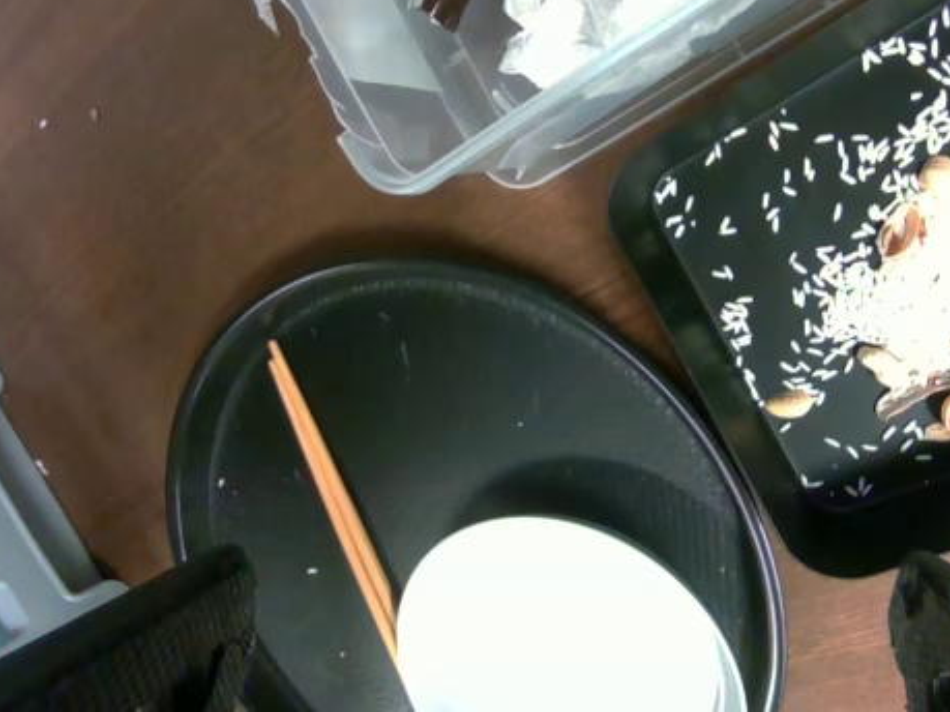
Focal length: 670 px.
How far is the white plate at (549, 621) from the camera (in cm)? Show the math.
Real span ≈ 16.3 cm
Edge pixels: (400, 614), (706, 614)
Apparent span = 706 - 400 = 306 px
Depth = focal length × real span / apparent span = 670 × 16.3 / 306 = 35.7 cm
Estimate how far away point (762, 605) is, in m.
0.310
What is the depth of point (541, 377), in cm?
32.5
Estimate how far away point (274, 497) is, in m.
0.402
